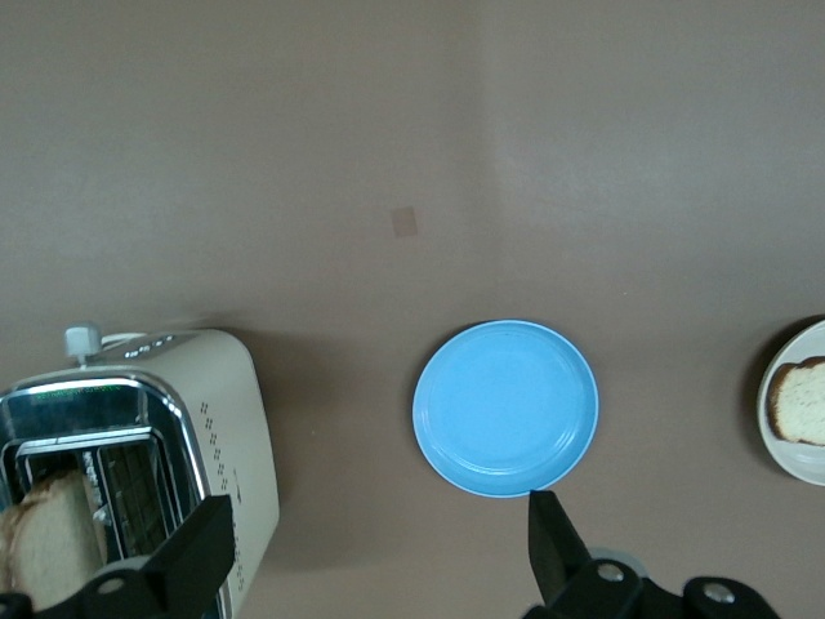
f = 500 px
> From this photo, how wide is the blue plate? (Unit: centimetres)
20 cm
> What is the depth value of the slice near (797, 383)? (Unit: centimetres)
54 cm
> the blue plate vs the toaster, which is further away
the blue plate
